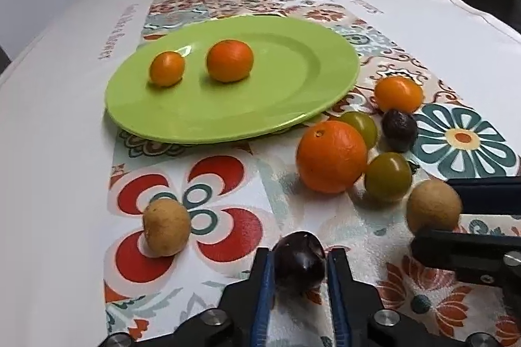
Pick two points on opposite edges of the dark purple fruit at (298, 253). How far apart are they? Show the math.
True size ≈ 2.7 cm
Opposite edges: (296, 231), (302, 293)
Apparent size = √((302 − 296)² + (293 − 231)²) = 62 px
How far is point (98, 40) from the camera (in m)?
0.376
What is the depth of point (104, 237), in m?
0.157
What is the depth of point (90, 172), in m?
0.192
